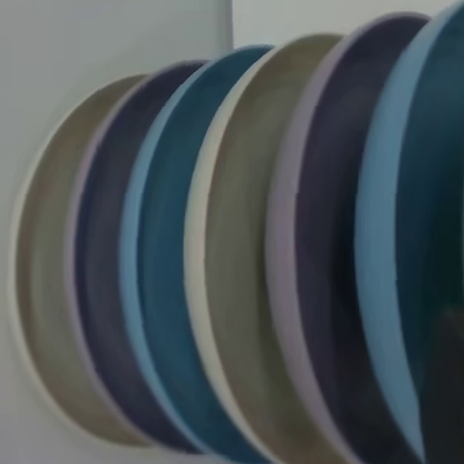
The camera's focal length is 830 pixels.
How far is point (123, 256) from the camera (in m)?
0.330
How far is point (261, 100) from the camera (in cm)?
33.9
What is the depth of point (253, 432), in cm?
31.0
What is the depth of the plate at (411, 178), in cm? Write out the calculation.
Physical size ≈ 13.5 cm
Edges: (380, 386), (460, 3)
Size in the image = √((460 - 380)² + (386 - 3)²) = 391 px
Distance from the camera = focal length × physical size / size in the image = 830 × 13.5 / 391 = 28.7 cm
